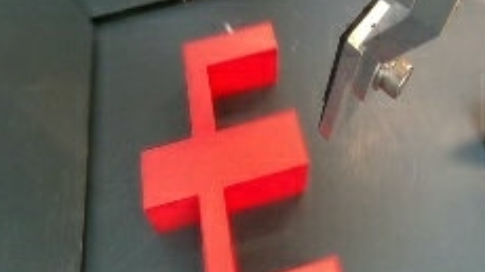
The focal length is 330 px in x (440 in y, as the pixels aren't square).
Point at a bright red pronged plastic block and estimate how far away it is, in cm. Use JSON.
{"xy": [209, 176], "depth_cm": 19.8}
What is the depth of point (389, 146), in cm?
23.1
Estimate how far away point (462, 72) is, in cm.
25.4
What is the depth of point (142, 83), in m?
0.273
